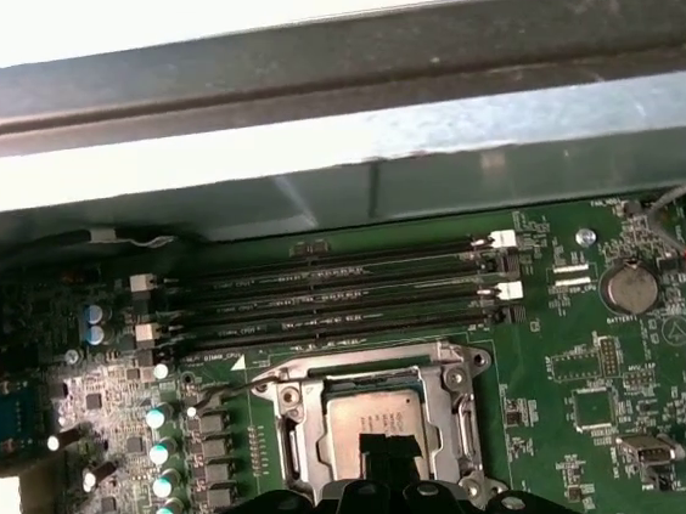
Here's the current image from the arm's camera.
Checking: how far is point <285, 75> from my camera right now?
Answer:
~2.4in
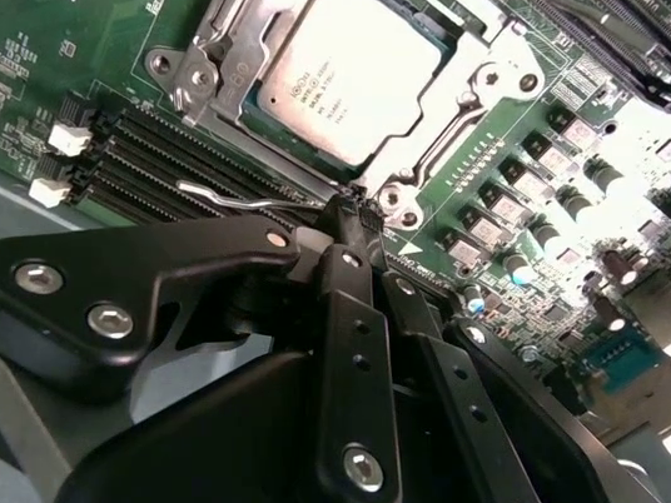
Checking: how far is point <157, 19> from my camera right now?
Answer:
~5.4in
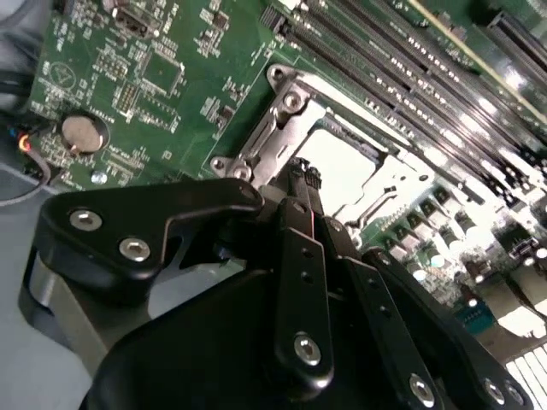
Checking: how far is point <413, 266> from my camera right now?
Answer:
~8.3in
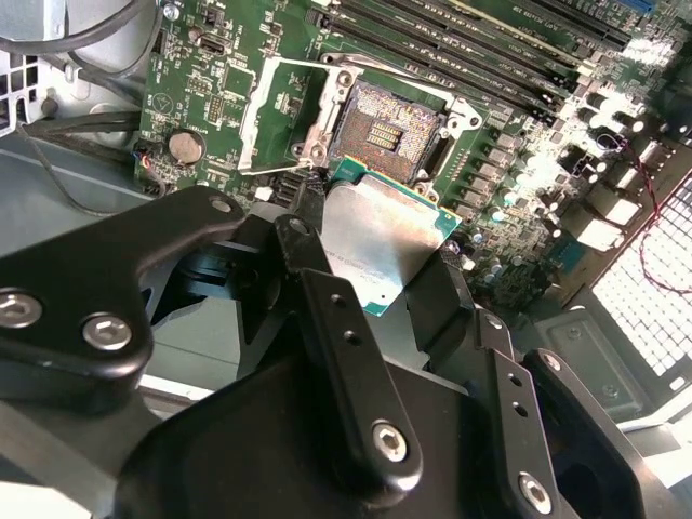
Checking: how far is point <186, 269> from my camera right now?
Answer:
~4.1in
